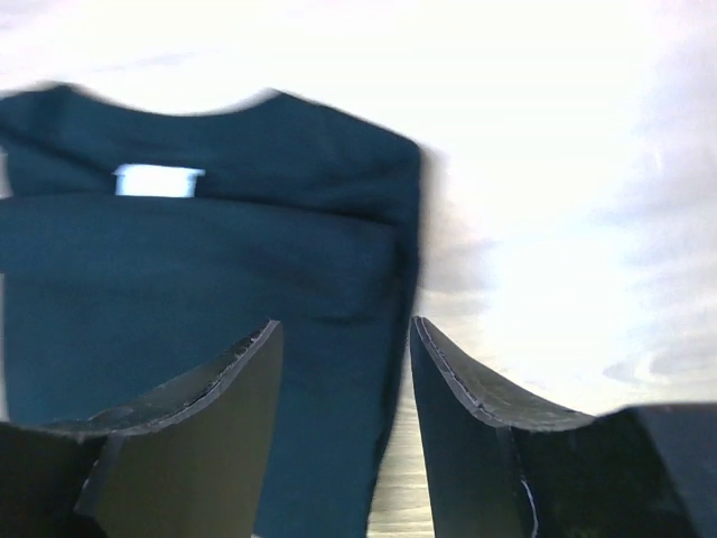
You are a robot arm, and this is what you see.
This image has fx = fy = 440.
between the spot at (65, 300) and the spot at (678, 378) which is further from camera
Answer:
The spot at (65, 300).
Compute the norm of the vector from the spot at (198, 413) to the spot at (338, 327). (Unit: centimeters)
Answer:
17.5cm.
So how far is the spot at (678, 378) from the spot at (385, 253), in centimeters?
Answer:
17.1cm.
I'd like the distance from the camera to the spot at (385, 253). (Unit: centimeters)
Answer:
23.4cm.
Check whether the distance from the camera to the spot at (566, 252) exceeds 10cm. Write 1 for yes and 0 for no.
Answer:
1
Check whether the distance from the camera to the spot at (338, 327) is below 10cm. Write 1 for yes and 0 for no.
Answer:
0
